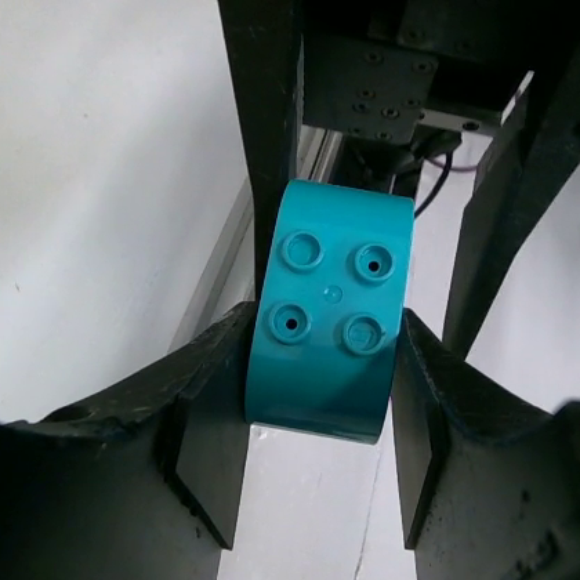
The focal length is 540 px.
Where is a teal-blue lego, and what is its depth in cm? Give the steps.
Pixel: (330, 310)
Opposite edges: (310, 431), (351, 189)
Size in pixels = √((351 − 310)² + (431 − 189)²) = 245 px
True size ≈ 5.9 cm
Distance = focal length × true size ÷ size in pixels = 540 × 5.9 ÷ 245 = 13.0 cm
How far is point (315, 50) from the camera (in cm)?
15.9
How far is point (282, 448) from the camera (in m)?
0.430
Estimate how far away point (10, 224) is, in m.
0.365
